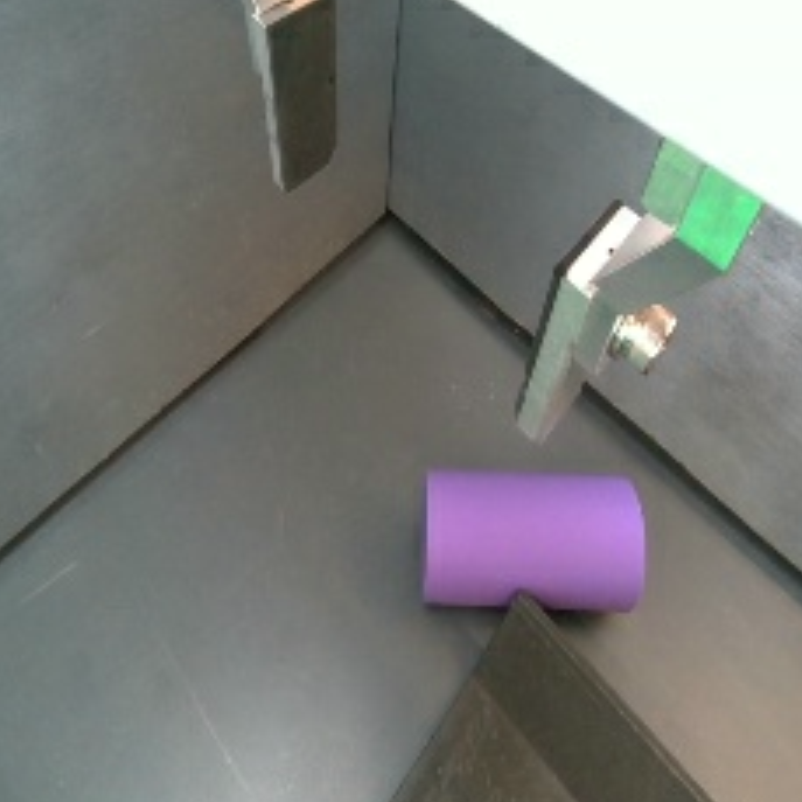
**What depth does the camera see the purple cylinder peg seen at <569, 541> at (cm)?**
Roughly 24.8 cm from the viewpoint.

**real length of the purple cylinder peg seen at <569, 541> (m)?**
Roughly 0.097 m.

